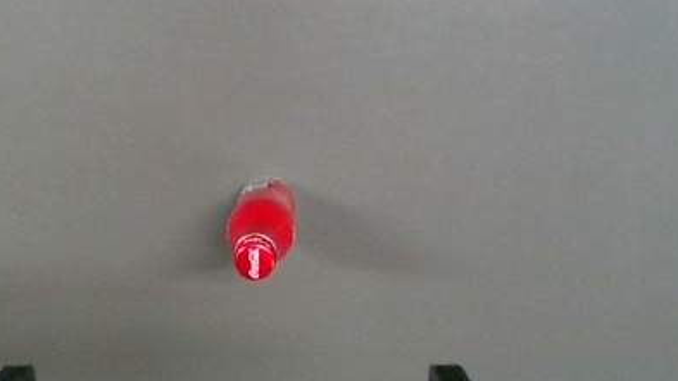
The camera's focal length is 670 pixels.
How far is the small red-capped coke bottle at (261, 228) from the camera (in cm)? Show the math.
Physical size ~ 5.2 cm
Edges: (228, 227), (293, 230)
Size in the image = sqrt((293 - 228)**2 + (230 - 227)**2) = 65 px
Distance = focal length * physical size / size in the image = 670 * 5.2 / 65 = 53.6 cm
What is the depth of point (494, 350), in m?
0.63
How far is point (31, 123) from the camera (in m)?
0.61
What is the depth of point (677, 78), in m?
0.59
